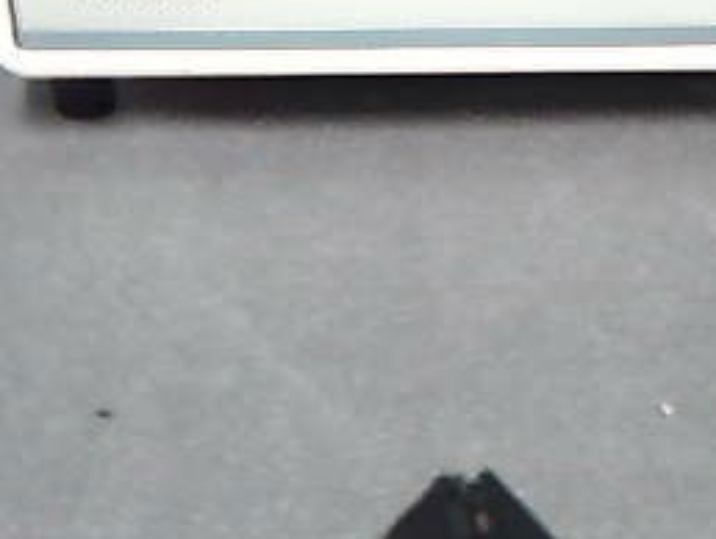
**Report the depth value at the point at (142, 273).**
The camera is 34.3 centimeters from the point at (142, 273).

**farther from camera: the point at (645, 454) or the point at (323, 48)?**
The farther one is the point at (323, 48).

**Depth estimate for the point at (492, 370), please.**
Its depth is about 31.1 centimeters.

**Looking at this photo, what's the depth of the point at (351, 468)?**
It's roughly 28.4 centimeters from the lens.

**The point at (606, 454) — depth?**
Its depth is about 28.7 centimeters.

